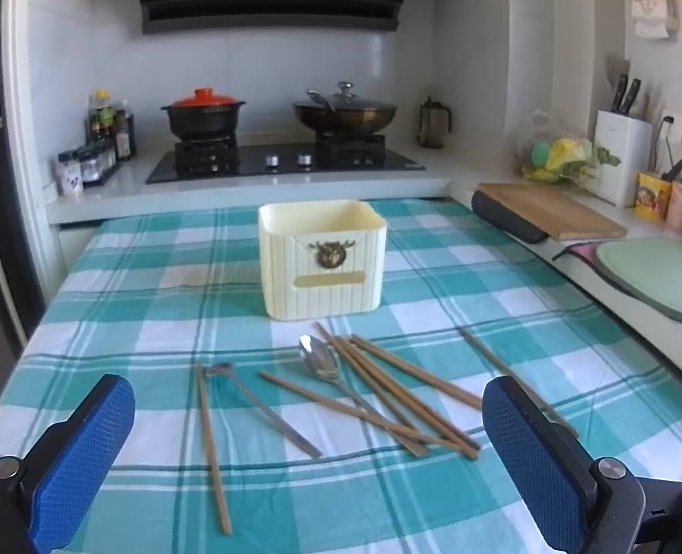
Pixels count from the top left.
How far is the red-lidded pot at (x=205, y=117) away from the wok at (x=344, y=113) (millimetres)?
383 millimeters
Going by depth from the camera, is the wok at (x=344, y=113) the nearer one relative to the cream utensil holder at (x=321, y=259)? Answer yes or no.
No
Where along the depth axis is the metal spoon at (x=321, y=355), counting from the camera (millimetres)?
465 millimeters
